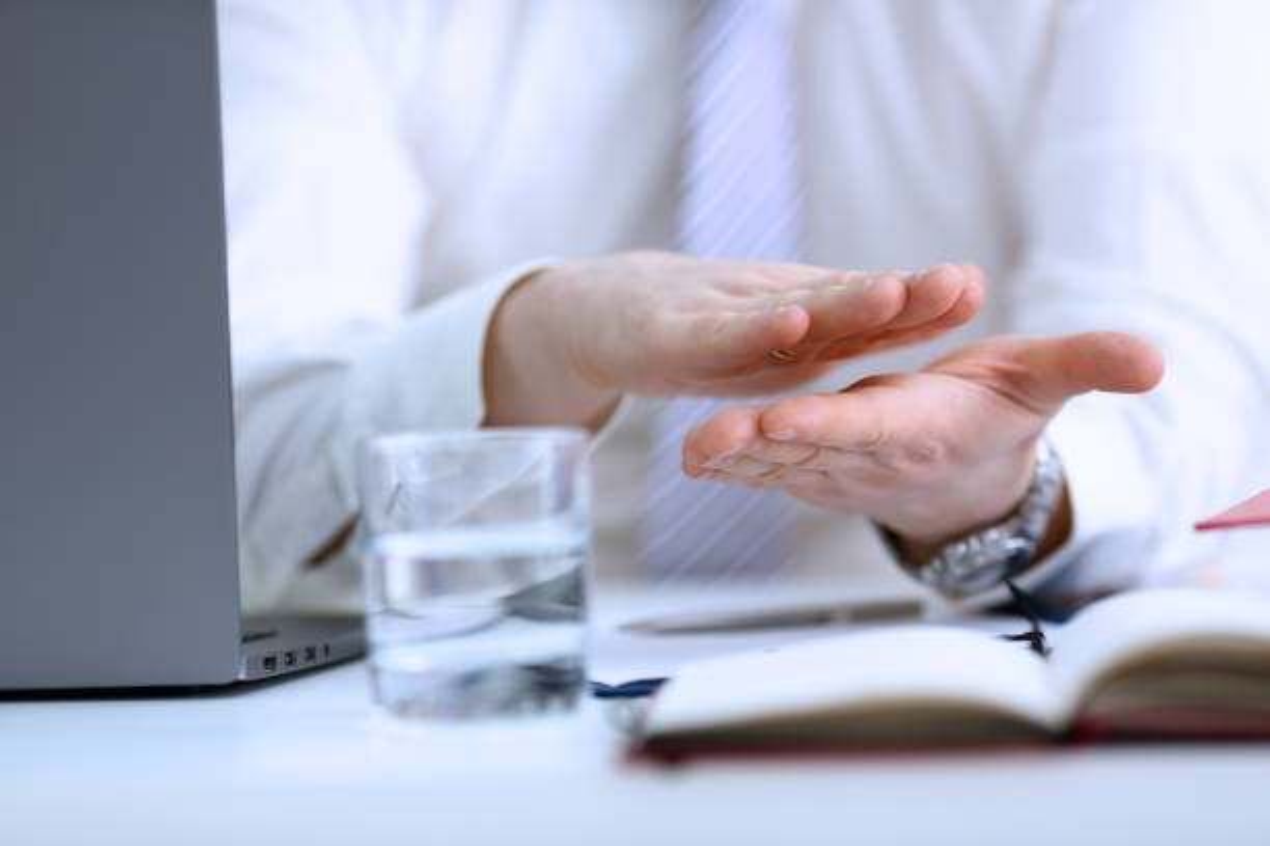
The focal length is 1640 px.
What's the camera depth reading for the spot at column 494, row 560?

About 511 millimeters.

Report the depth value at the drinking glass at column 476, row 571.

About 512 millimeters.

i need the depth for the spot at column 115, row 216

About 578 millimeters.

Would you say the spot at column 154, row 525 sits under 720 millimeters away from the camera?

Yes.

